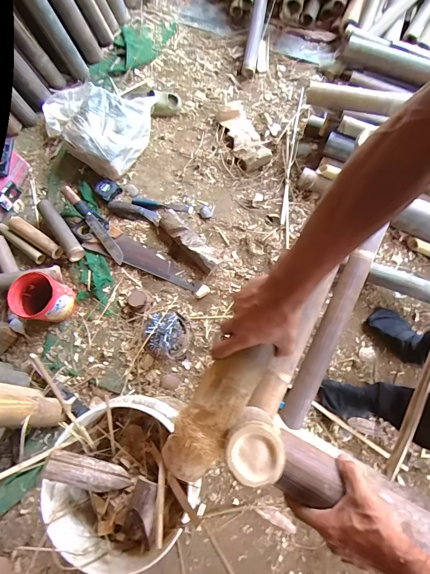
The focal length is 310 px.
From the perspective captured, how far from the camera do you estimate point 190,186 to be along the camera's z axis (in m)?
1.167

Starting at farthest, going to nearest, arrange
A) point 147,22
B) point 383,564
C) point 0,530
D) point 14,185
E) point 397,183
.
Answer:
point 147,22 → point 14,185 → point 0,530 → point 383,564 → point 397,183

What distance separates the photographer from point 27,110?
1217 millimetres

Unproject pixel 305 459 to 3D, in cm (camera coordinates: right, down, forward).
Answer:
(12.0, 22.7, 40.9)

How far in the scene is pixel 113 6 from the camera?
4.192 feet

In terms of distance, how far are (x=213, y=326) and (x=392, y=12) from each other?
135.8 cm

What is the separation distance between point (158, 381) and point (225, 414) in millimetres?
607

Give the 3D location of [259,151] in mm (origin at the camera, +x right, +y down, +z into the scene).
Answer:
(164, -498, 1139)

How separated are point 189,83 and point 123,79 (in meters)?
0.268

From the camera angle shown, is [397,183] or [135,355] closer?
[397,183]

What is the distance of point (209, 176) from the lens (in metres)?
1.174

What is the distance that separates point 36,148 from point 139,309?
2.629ft

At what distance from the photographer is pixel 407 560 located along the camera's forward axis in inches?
12.53

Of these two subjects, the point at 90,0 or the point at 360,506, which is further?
the point at 90,0

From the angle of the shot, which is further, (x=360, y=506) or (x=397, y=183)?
(x=360, y=506)

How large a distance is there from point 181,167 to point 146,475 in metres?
1.012

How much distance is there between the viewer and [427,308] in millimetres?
1006

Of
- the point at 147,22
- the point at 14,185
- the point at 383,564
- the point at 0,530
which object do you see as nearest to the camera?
the point at 383,564

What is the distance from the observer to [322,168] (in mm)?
1072

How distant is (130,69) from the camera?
1265 millimetres

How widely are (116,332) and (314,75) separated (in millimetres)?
1242

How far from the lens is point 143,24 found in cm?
134.0

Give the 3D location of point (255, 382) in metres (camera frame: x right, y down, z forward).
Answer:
(0.057, 0.133, 0.434)
